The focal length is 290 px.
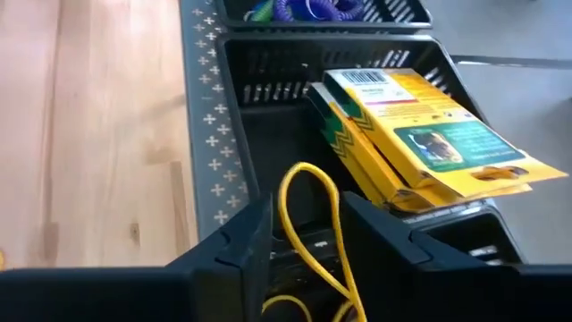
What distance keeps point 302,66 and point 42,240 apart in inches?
10.40

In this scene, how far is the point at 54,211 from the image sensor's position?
0.855ft

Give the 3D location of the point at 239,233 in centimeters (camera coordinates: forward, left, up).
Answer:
(7.2, 1.1, -1.8)

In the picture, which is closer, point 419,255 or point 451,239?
point 419,255

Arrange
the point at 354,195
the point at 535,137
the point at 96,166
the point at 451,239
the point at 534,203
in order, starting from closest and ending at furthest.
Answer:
the point at 354,195, the point at 451,239, the point at 96,166, the point at 534,203, the point at 535,137

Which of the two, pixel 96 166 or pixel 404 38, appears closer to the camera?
pixel 404 38

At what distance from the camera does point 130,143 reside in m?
0.305

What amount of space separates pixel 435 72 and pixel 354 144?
96 millimetres

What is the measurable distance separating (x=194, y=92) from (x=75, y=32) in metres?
0.260

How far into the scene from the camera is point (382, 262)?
0.235 feet

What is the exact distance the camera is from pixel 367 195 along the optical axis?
14.9 centimetres

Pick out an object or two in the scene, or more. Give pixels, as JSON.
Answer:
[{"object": "thin yellow band", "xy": [304, 193]}]

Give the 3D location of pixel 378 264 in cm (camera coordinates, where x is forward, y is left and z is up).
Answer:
(7.4, -2.4, -2.7)

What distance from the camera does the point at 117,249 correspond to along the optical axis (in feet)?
0.859

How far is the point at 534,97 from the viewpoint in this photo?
81.03 inches

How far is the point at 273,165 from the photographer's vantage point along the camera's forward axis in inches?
7.25

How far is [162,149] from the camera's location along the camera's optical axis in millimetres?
311

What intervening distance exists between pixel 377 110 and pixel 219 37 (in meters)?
0.093
